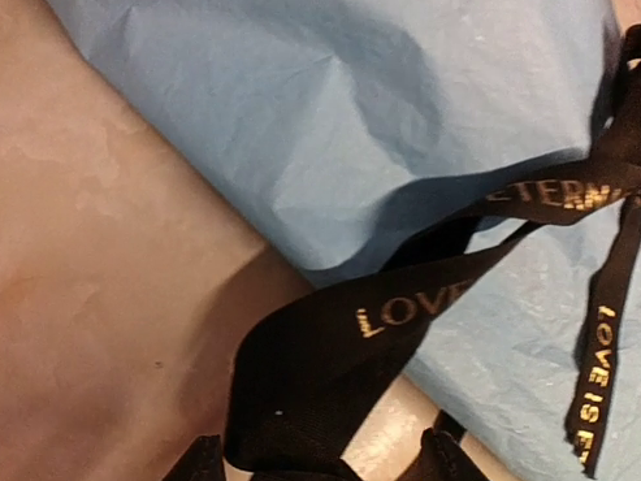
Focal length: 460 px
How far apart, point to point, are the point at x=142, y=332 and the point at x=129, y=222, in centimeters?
3.3 centimeters
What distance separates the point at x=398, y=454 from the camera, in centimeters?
15.0 centimeters
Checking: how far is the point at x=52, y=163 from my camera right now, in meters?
0.124 meters
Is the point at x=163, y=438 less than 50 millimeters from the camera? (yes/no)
no
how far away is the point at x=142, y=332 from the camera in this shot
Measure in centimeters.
12.5 centimeters
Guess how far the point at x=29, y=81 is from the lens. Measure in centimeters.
12.4 centimeters
